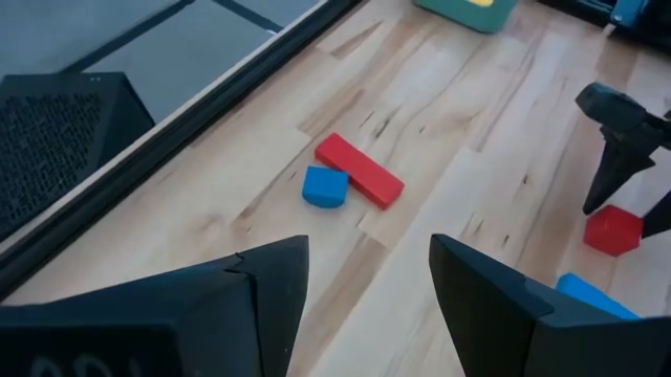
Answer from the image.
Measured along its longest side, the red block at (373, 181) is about 3.6 in.
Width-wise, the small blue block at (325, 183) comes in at 1.5 in.
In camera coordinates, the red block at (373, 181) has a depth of 12.7 in.
